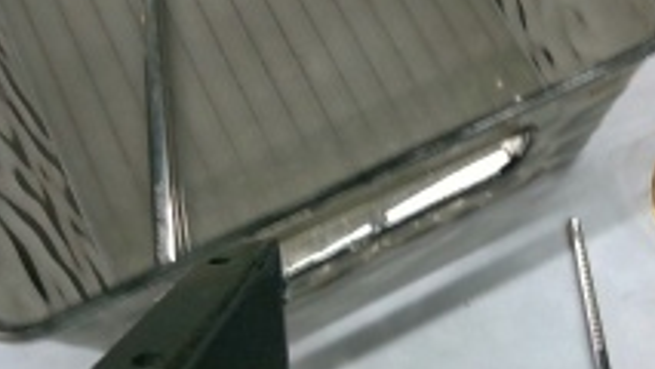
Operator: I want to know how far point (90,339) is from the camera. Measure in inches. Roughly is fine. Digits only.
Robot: 6
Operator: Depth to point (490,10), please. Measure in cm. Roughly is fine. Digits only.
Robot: 23
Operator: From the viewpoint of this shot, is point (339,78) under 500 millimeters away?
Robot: yes
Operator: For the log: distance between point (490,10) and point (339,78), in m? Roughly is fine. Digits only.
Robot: 0.06
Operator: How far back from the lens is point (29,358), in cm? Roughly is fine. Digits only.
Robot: 21
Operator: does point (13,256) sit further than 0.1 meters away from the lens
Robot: yes
